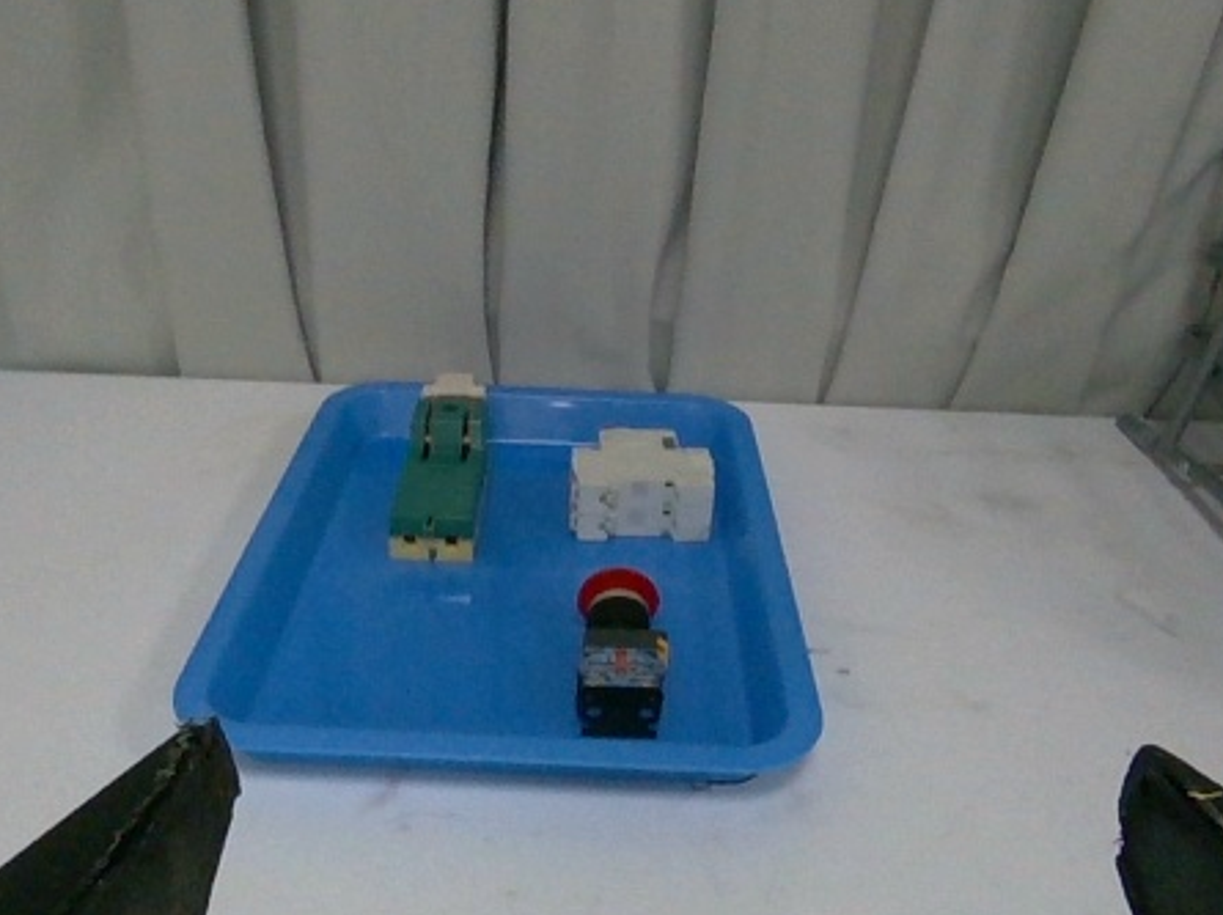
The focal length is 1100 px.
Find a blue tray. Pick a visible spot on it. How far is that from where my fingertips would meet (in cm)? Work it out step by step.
Where the fingertips would meet: pixel (656, 736), depth ≈ 10.2 cm
Blue tray: pixel (344, 655), depth ≈ 51.5 cm
Ahead = object depth - fingertip depth = 51.5 - 10.2 = 41.3 cm
Right of the fingertips ≈ -11.0 cm
Down from the fingertips ≈ 4.9 cm
Total distance = sqrt(ahead^2 + right^2 + down^2) = sqrt(41.3^2 + (-11.0)^2 + 4.9^2) = 43.0 cm
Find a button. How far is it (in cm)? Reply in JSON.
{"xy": [619, 649], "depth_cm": 47.4}
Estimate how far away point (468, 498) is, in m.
0.583
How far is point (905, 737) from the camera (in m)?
0.480
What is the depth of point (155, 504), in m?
0.625
